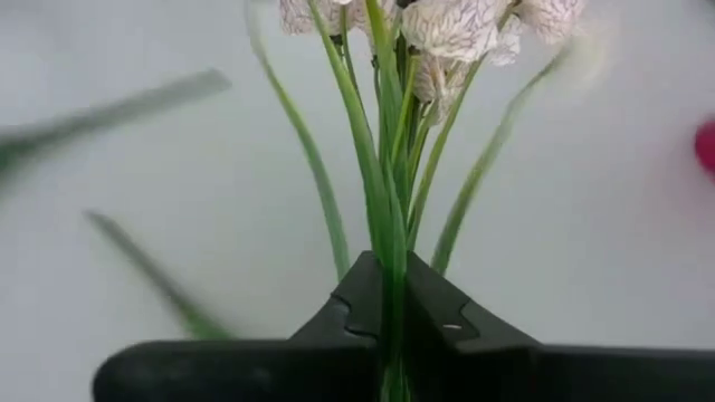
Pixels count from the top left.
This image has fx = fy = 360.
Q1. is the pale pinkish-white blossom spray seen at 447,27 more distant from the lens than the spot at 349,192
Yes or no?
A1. No.

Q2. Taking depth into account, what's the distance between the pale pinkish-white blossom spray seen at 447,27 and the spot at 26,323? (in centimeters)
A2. 27

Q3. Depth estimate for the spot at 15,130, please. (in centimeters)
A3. 25

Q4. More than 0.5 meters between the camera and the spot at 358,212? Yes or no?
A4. No.

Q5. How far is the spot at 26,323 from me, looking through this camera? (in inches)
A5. 8

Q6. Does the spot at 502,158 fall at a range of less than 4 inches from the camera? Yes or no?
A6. No.

